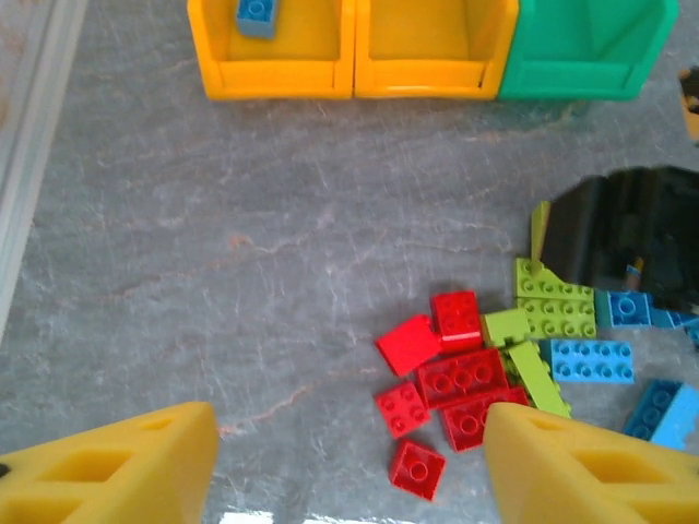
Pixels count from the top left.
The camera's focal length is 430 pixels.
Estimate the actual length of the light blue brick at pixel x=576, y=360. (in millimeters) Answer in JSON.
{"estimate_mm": 68}
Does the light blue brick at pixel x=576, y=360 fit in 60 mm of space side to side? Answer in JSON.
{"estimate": true}
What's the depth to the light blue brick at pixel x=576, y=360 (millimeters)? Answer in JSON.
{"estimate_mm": 331}
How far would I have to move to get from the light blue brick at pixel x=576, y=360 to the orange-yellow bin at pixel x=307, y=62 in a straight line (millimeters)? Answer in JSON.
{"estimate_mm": 314}
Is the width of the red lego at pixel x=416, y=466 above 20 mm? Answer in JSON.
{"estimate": true}
